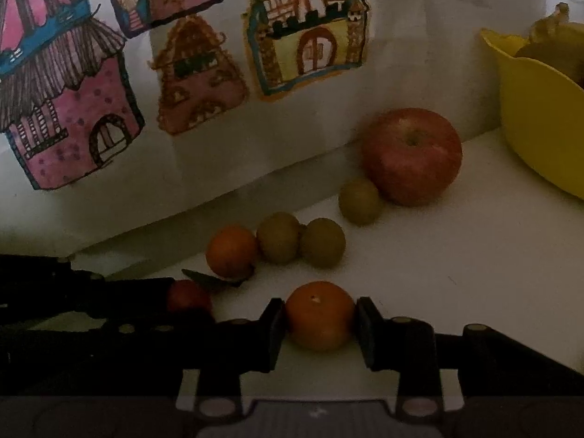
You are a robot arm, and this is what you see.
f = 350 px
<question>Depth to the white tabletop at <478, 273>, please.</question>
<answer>19 centimeters</answer>
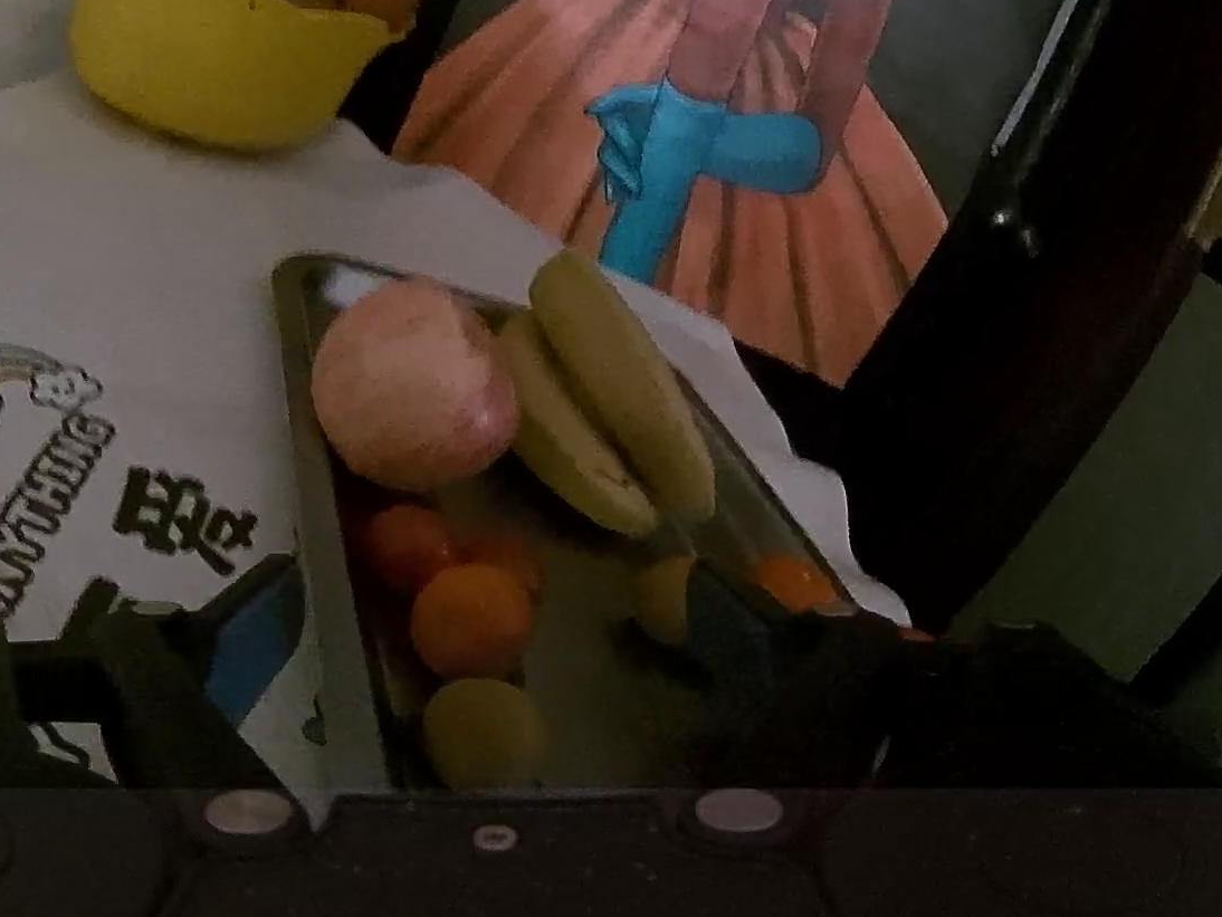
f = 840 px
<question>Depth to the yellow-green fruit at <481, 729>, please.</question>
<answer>17 centimeters</answer>
